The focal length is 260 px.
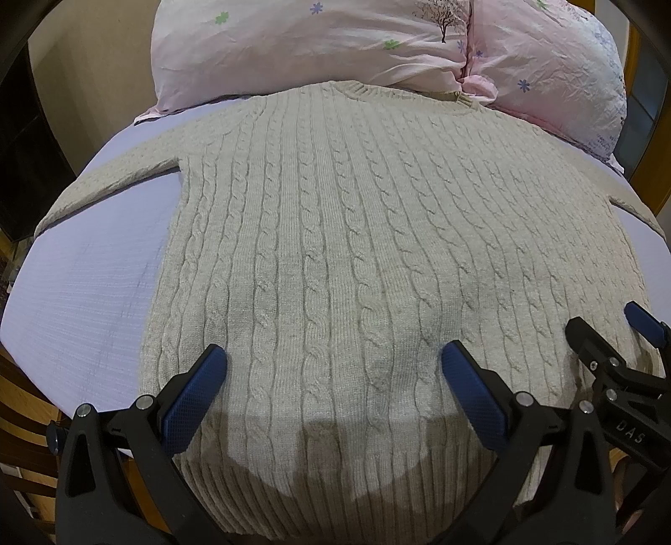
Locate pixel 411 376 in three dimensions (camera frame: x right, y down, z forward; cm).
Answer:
(3.5, 4.5, 10.4)

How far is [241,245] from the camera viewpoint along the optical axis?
0.461 ft

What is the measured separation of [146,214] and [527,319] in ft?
0.919

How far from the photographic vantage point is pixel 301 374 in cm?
10.6

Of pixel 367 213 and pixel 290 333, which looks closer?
pixel 290 333

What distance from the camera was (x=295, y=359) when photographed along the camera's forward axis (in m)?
0.109

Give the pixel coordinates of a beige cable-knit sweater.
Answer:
[336,235]

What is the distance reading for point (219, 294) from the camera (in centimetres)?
12.3

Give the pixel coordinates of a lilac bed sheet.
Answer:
(84, 285)

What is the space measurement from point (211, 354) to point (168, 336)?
0.119 ft

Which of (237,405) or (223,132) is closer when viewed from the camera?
(237,405)

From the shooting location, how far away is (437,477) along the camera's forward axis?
80mm

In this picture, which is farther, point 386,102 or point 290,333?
point 386,102

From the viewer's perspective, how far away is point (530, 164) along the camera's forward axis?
0.195m

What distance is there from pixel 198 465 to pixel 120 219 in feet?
0.696

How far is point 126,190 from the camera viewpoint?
0.658 feet

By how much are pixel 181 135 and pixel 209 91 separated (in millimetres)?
149

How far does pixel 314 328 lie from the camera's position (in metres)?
0.117

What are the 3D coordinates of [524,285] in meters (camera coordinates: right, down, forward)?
(0.113, 0.007, 0.122)
